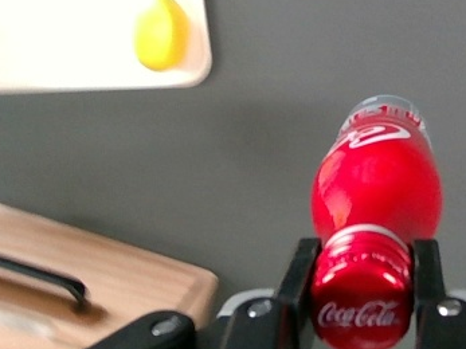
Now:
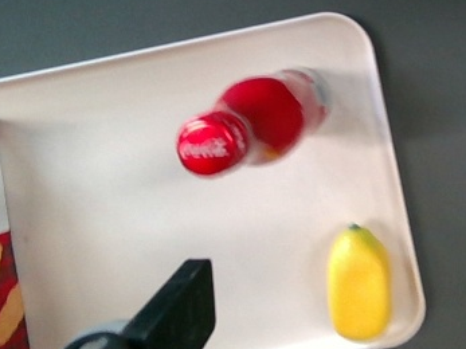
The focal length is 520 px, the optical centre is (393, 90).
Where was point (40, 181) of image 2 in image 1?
out of view
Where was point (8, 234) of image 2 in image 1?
out of view
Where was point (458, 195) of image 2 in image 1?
out of view
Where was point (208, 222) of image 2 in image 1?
out of view
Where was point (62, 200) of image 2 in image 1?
out of view
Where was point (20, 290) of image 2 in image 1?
out of view
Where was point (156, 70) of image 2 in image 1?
out of view
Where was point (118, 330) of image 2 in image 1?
on the gripper
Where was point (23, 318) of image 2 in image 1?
out of view
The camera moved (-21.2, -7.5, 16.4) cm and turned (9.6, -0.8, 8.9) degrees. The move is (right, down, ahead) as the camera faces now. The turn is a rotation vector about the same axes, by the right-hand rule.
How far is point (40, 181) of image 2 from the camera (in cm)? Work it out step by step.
In image 1: out of view, so can't triangulate
Depth ≈ 40.2 cm
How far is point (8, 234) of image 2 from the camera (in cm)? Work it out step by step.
In image 1: out of view, so can't triangulate
Depth ≈ 40.3 cm
